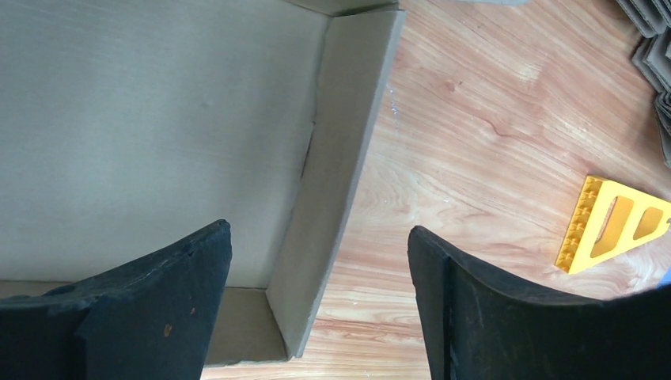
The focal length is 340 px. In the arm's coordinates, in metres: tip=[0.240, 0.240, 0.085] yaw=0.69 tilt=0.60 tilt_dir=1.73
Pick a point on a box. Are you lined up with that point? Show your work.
Box: pixel (189, 107)
Going straight down, the gripper lands at: (286, 179)
Offset right in the image ≈ -0.049 m
Offset up in the image ≈ 0.047 m
Image right, in the arm's axes = (cos(yaw), sin(yaw)) = (cos(0.69), sin(0.69)) = (0.771, 0.637)
Image up, in the arm's axes = (-sin(yaw), cos(yaw)) = (-0.637, 0.771)
Move = offset right × image right + offset up × image up = -0.049 × (0.771, 0.637) + 0.047 × (-0.637, 0.771) = (-0.068, 0.005) m
New position = tip + move = (0.240, 0.240) + (-0.068, 0.005) = (0.172, 0.245) m
Length of the move = √((-0.068)² + 0.005²) = 0.068 m
Lined up (within 0.02 m)? 0.068 ≥ 0.02, so no
